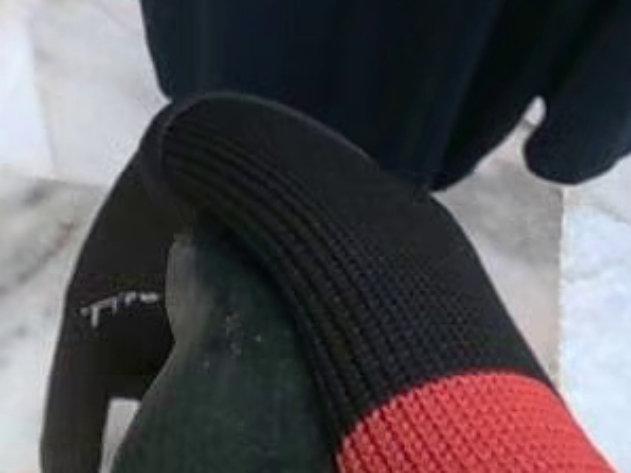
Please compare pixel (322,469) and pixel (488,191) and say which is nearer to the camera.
pixel (322,469)
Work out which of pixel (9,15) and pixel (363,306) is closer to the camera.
pixel (363,306)
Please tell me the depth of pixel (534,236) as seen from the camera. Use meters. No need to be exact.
0.93 m
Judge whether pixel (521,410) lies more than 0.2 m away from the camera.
no
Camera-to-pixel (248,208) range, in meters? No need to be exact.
0.08 m
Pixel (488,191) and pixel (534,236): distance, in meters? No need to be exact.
0.07 m
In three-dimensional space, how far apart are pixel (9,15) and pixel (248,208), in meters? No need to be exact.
1.03 m
